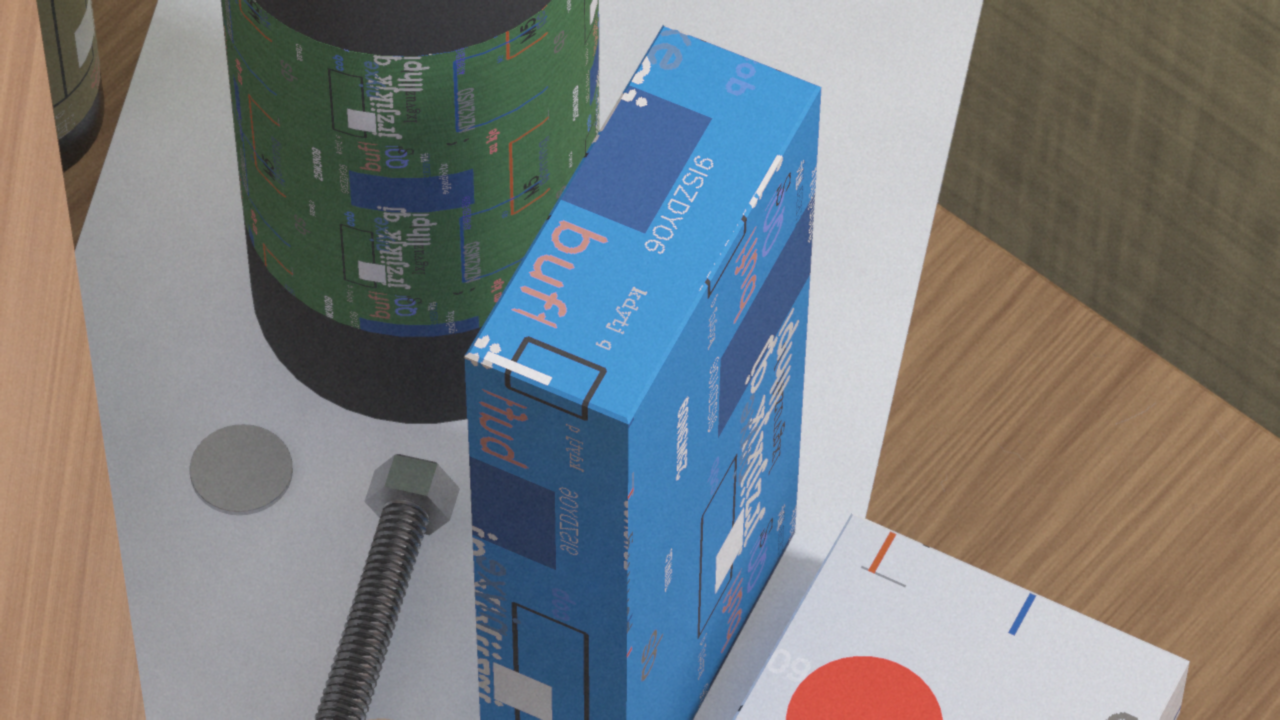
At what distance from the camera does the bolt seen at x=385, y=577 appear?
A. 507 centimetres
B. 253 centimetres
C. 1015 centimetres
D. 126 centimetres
D.

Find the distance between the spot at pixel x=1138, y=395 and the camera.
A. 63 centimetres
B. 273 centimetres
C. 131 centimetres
C.

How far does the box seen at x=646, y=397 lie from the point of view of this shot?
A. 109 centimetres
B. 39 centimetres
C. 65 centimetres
A.

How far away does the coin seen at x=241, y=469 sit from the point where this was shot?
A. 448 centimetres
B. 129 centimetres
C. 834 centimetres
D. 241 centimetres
B.

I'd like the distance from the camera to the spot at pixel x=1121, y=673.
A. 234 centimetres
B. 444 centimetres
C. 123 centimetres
C.

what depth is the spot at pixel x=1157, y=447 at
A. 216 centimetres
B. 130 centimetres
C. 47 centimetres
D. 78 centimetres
B.

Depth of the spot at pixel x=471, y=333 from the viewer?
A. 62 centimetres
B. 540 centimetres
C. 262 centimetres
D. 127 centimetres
D.

